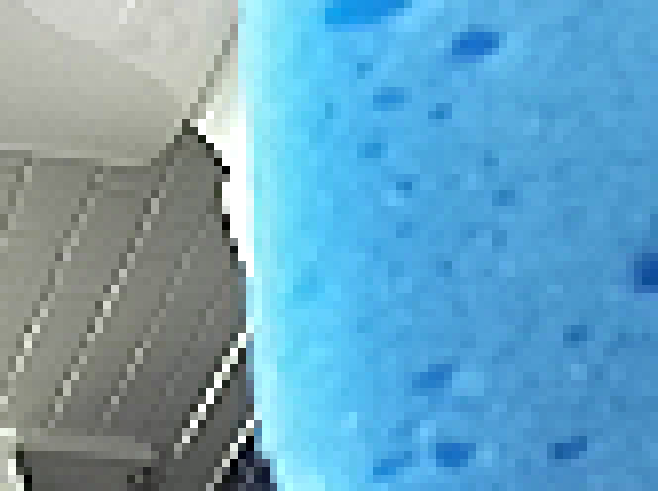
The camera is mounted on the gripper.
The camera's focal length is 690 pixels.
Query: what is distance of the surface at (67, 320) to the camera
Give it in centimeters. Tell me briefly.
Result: The depth of the surface at (67, 320) is 94.0cm.
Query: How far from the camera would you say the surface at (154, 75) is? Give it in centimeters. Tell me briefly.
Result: Measured from the camera, the surface at (154, 75) is 58.2cm away.
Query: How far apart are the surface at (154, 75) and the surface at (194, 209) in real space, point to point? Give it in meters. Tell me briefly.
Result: Between the surface at (154, 75) and the surface at (194, 209), the distance is 0.365m.
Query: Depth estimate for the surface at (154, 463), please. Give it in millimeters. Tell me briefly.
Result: Seen from the camera, the surface at (154, 463) lies at a depth of 1150mm.
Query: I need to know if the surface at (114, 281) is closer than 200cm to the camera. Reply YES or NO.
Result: YES
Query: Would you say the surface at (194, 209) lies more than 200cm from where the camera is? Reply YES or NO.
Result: NO
